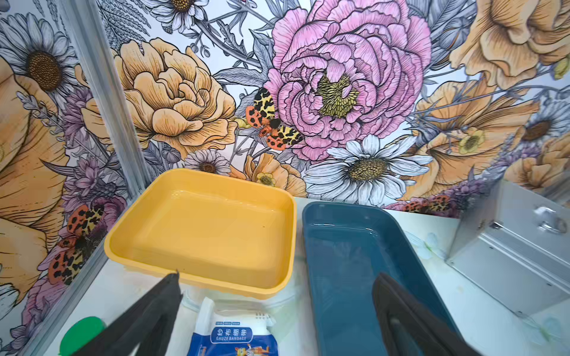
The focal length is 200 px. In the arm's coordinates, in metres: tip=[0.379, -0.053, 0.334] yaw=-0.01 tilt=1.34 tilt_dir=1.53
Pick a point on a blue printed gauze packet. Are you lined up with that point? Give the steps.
Blue printed gauze packet: at (234, 336)
Going straight down, the gripper lands: below the picture
Offset right in the picture ≈ -0.026 m
Offset up in the picture ≈ 0.045 m
Picture right, in the arm's axes = (cos(yaw), sin(yaw)) = (cos(-0.01), sin(-0.01)) = (1.000, -0.010)
Picture up, in the arm's axes = (-sin(yaw), cos(yaw)) = (0.010, 1.000)
Move = offset right * picture right + offset up * picture up = -0.026 * (1.000, -0.010) + 0.045 * (0.010, 1.000) = (-0.026, 0.045) m
New position = tip + move = (0.379, -0.053) + (-0.026, 0.045) = (0.353, -0.008) m
Length of the move = sqrt((-0.026)^2 + 0.045^2) = 0.052 m
Lined up (within 0.02 m)? 0.052 >= 0.02, so no
